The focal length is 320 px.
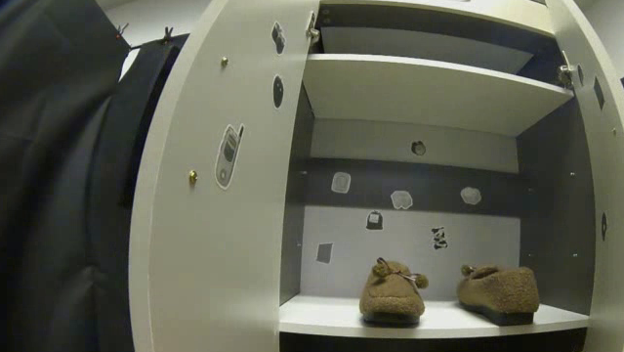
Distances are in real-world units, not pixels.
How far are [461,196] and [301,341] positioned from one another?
52.3 cm

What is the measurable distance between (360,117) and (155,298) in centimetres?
66.2

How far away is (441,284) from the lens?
0.61 meters

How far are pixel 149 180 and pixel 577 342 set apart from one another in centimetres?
57.7

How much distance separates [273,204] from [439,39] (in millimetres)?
574

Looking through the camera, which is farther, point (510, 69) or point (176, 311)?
point (510, 69)

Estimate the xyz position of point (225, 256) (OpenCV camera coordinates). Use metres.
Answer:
(-0.071, 0.069, 0.234)

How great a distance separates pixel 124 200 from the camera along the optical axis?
84.7 cm

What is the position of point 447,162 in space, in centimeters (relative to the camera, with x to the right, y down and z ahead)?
(31.3, -4.5, 68.3)

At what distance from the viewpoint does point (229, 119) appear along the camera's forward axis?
240mm

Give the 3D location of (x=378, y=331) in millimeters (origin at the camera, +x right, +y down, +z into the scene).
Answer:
(79, 221, 339)

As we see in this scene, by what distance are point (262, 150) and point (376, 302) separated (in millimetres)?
257

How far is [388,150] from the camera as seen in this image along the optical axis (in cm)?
71.0

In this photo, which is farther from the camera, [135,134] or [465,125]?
[135,134]

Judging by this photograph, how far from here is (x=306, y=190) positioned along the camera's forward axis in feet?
2.32

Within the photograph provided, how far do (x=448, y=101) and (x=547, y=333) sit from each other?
1.829ft

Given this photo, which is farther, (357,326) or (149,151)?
(357,326)

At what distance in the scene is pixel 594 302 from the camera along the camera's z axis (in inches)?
11.04

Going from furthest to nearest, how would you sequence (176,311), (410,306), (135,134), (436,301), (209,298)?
(135,134), (436,301), (410,306), (209,298), (176,311)

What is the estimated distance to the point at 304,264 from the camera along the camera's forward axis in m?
0.67

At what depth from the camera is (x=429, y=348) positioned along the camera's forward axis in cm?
53.8

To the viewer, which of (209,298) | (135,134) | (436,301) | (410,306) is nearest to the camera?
(209,298)

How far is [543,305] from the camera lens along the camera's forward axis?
42.7 cm
